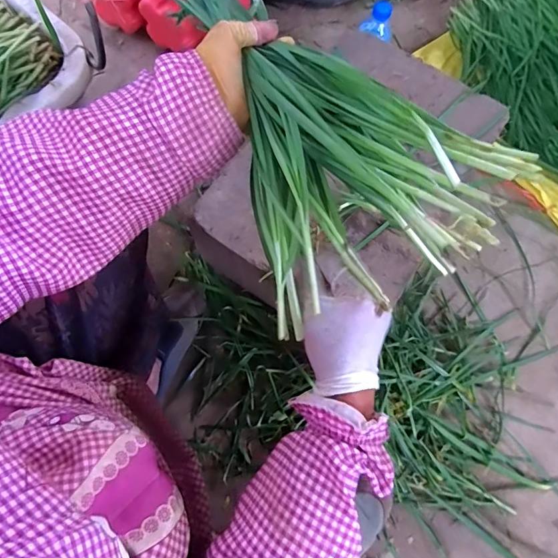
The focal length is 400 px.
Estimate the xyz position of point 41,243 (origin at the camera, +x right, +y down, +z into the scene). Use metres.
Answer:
(-0.179, -0.028, 0.297)

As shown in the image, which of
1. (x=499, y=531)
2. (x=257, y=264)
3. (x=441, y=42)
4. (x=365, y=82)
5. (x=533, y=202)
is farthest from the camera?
(x=441, y=42)

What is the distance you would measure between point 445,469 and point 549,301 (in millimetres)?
354

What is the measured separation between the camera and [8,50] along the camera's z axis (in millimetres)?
379

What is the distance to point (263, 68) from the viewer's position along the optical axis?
0.31 m

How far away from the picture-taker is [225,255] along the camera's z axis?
725 mm

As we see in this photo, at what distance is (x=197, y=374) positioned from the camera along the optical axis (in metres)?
0.69

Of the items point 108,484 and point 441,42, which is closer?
point 108,484

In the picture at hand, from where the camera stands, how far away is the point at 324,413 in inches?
11.96

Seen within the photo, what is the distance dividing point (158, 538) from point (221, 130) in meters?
0.30

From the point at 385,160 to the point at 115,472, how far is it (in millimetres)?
296

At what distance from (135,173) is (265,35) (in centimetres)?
17.2

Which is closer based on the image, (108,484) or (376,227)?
(108,484)

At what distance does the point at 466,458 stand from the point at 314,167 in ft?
1.87

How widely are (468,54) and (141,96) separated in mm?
841

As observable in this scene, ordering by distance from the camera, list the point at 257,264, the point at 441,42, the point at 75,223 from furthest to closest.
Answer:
the point at 441,42, the point at 257,264, the point at 75,223

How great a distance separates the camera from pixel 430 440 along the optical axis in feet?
2.18

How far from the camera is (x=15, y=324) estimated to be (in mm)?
348

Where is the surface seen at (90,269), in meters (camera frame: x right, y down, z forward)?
(-0.159, -0.010, 0.336)

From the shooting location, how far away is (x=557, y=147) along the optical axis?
2.572ft

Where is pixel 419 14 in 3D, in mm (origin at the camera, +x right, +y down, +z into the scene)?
(335, -634, 914)

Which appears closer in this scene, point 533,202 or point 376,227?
point 376,227

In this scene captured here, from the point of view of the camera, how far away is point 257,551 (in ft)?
0.95
